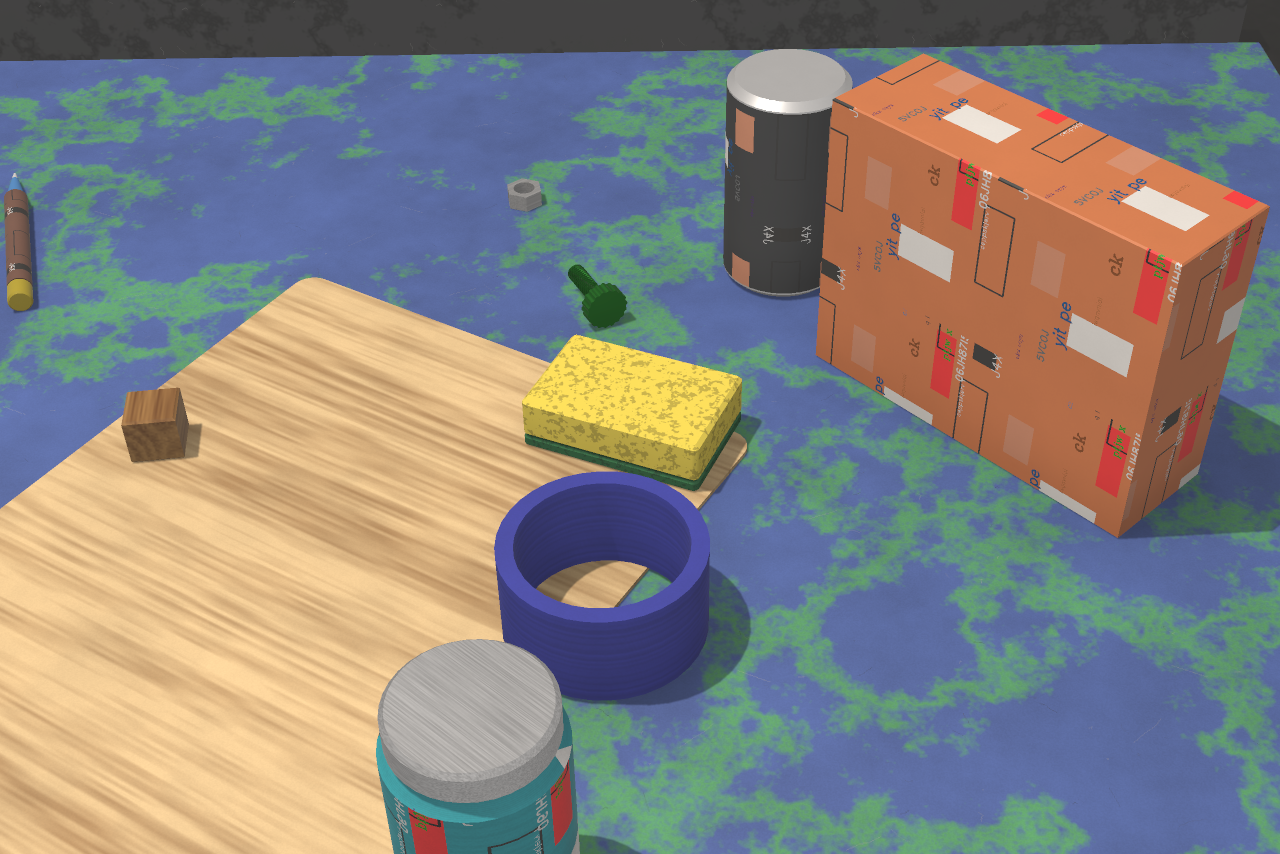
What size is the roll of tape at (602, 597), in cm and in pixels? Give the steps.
Actual size ~ 10.3 cm
Edges: (602, 471), (602, 700)
Size in the image = 700 - 471 = 229 px
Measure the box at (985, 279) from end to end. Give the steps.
Actual size ~ 20.5 cm
Edges: (825, 209), (1221, 384)
Size in the image = sqrt((1221 - 825)**2 + (384 - 209)**2) = 433 px
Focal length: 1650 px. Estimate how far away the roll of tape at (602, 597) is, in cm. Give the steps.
Depth = focal length * actual size / size in the image = 1650 * 10.3 / 229 = 74.2 cm
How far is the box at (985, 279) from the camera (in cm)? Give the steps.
Depth = focal length * actual size / size in the image = 1650 * 20.5 / 433 = 78.1 cm
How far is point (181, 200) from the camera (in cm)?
100.8
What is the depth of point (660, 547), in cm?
74.3
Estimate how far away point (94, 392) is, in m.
0.866
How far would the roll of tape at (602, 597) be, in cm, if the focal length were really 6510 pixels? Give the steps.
Depth = focal length * actual size / size in the image = 6510 * 10.3 / 229 = 292.8 cm
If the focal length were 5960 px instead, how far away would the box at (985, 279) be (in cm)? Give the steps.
Depth = focal length * actual size / size in the image = 5960 * 20.5 / 433 = 282.2 cm
